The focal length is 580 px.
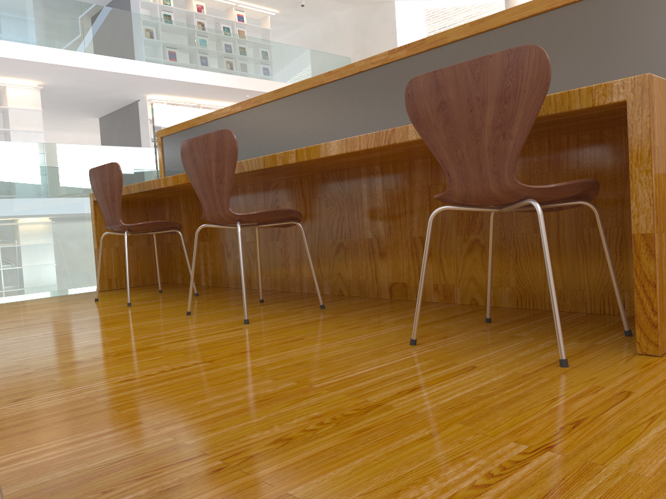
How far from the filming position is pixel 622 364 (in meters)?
1.20

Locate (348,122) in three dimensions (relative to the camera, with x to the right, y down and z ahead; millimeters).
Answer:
(68, -566, 2566)

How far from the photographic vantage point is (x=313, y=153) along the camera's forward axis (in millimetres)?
2008

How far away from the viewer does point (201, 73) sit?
9485 mm

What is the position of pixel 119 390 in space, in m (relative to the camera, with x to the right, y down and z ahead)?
(-0.46, 0.31, 1.25)

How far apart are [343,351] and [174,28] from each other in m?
9.05

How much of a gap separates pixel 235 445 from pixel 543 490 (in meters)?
0.45

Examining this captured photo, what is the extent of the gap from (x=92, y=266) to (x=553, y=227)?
279cm

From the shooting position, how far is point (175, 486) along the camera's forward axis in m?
0.76

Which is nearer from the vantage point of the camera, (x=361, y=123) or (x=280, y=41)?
(x=361, y=123)

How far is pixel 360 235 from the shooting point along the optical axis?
250 cm

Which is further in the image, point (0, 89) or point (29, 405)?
point (0, 89)

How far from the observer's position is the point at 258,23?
12.5 meters

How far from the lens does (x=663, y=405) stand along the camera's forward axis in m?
0.95

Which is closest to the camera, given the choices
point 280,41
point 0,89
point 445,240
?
point 445,240

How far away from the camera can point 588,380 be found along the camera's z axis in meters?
1.11

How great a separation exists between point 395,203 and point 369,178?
180mm

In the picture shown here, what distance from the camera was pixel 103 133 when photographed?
11635 millimetres

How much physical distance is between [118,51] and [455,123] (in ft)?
27.9

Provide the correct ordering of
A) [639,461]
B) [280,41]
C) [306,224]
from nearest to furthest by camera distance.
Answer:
[639,461] < [306,224] < [280,41]

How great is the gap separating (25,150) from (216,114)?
567cm

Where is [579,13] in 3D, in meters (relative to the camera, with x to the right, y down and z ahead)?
(0.77, -0.73, 1.80)
